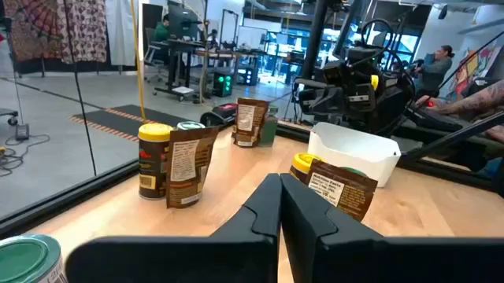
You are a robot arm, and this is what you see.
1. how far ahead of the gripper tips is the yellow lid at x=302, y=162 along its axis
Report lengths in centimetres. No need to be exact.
21 cm
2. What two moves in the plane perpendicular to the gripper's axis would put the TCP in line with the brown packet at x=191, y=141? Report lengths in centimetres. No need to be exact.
Left: 10 cm; down: 6 cm
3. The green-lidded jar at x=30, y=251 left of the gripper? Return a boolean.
True
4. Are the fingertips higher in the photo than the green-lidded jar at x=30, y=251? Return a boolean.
True
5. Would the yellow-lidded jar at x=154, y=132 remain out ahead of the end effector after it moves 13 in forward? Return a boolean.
False
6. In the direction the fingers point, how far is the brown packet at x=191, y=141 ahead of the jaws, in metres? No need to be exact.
0.23 m
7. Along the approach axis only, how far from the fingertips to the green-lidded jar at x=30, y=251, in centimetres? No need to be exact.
2 cm
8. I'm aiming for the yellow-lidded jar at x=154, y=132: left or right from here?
Left
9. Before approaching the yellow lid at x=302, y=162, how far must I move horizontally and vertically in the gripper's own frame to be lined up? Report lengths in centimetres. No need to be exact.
Right: 5 cm; down: 8 cm
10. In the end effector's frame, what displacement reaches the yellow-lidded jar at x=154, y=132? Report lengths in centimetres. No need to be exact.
Left: 15 cm; down: 5 cm; forward: 24 cm
